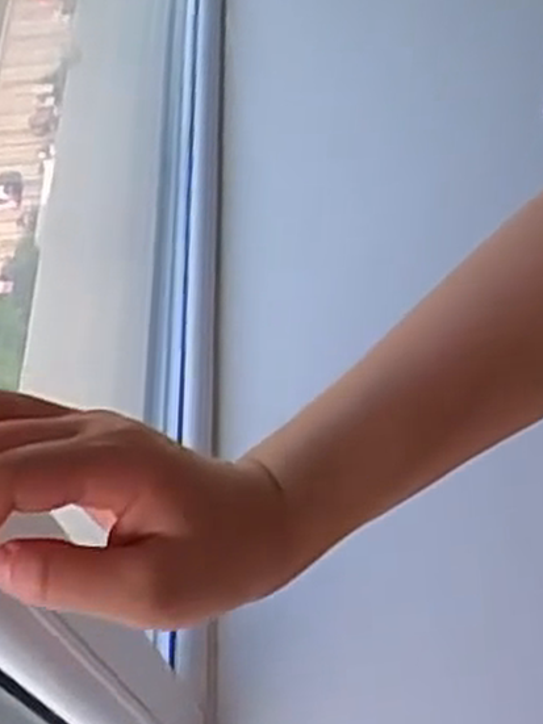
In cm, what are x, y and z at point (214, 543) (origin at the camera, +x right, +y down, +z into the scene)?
(-1.7, 5.8, 33.1)

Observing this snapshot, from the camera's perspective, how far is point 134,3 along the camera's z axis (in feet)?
4.365

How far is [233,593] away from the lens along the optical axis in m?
0.343

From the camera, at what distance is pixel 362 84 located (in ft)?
5.269

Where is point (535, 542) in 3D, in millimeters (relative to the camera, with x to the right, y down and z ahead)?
(232, 158, 881)

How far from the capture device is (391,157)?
5.417 feet

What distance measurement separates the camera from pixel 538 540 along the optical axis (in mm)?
881

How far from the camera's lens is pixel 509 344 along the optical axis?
389 mm

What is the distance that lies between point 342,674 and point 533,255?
0.541 m

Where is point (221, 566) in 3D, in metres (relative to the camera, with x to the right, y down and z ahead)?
(-0.015, 0.066, 0.334)

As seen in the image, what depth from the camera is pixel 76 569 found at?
0.314m

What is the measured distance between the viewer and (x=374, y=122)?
1630 mm

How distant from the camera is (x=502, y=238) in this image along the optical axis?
0.405m

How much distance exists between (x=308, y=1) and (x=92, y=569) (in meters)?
1.427
